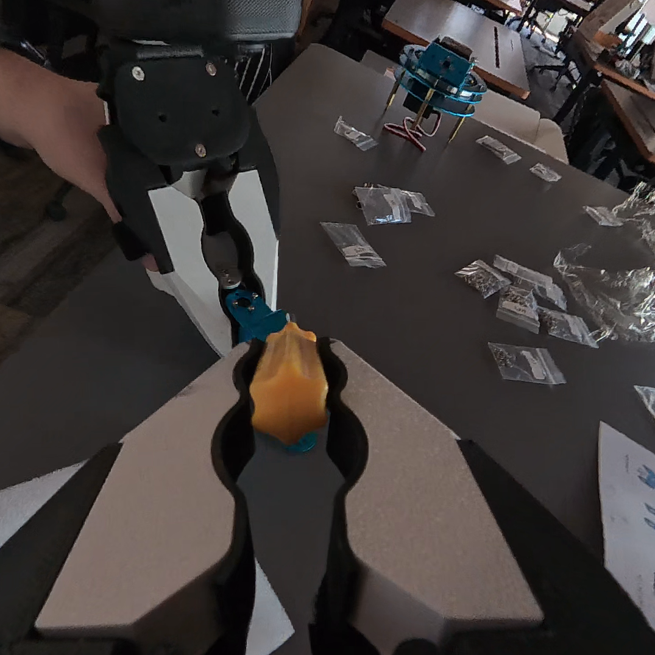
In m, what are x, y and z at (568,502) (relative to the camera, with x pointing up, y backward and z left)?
(-0.124, -0.337, -0.164)

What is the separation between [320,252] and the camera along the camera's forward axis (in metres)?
0.43

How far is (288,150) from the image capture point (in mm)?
545

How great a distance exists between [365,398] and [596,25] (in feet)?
17.48

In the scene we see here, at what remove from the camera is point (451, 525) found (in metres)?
0.07

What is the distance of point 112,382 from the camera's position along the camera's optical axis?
26.9cm

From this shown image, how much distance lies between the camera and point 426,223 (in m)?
0.55

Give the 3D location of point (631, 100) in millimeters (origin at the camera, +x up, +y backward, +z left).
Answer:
(1347, -3336, -1838)

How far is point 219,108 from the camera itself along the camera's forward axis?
27.0 cm

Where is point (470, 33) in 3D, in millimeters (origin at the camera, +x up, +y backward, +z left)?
(1546, -2928, -746)

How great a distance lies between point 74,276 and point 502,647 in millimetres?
1870

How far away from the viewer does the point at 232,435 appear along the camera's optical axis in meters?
0.10

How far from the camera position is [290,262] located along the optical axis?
16.20 inches

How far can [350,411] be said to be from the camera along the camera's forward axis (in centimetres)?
10.2
